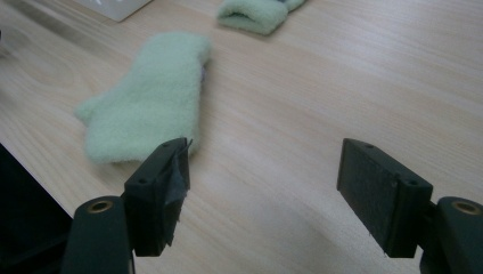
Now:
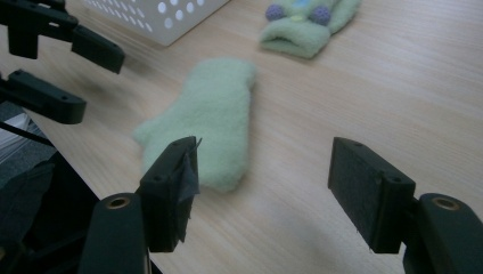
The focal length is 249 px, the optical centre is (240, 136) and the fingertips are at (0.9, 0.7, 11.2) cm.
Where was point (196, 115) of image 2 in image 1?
[143, 90]
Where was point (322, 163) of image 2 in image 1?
[281, 140]
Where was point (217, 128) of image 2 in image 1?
[164, 102]
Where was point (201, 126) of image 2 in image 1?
[148, 100]
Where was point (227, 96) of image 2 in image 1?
[177, 69]
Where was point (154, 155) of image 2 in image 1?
[97, 132]
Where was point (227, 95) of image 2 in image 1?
[177, 68]
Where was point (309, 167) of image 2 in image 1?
[265, 143]
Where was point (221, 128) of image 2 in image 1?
[169, 102]
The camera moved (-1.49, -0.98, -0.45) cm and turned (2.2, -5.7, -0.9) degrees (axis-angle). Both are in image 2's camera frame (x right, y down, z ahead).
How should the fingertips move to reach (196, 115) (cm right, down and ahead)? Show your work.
Match in image 1: (143, 90)
Lens distortion: small
Without the rotation = (143, 90) rotated by (-2.2, 5.7, 0.9) degrees = (172, 100)
Parallax in x = 172 − 196 = -24 px
Pixels from centre = 172 − 240 = -68 px
Depth = (focal length × move right − pixels from centre × move ahead) / parallax = (249 × (-1.49) − (-68) × (-0.45)) / (-24) = (-371.01 − 30.6) / (-24) = -401.61 / (-24) = 16.7 cm
Right of the camera = (x − centre x) × depth / focal length = (196 − 240) × 16.7 / 249 = -3.0 cm
Down from the camera = (y − centre y) × depth / focal length = (115 − 136) × 16.7 / 249 = -1.4 cm
Offset = (right, down, depth) − fingertips = (-3.0, -1.4, 16.7) − (0.9, 0.7, 11.2) = (-3.9, -2.1, 5.5) cm
If I closed now, would that point be between the fingertips? no
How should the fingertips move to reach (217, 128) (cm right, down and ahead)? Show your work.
Match in image 1: (164, 102)
Lens distortion: small
Without the rotation = (164, 102) rotated by (-2.2, 5.7, 0.9) degrees = (191, 111)
Parallax in x = 191 − 217 = -26 px
Pixels from centre = 191 − 240 = -49 px
Depth = (focal length × move right − pixels from centre × move ahead) / parallax = (249 × (-1.49) − (-49) × (-0.45)) / (-26) = (-371.01 − 22.05) / (-26) = -393.06 / (-26) = 15.1 cm
Right of the camera = (x − centre x) × depth / focal length = (217 − 240) × 15.1 / 249 = -1.4 cm
Down from the camera = (y − centre y) × depth / focal length = (128 − 136) × 15.1 / 249 = -0.5 cm
Offset = (right, down, depth) − fingertips = (-1.4, -0.5, 15.1) − (0.9, 0.7, 11.2) = (-2.3, -1.2, 3.9) cm
If I closed now, would that point be between the fingertips? no
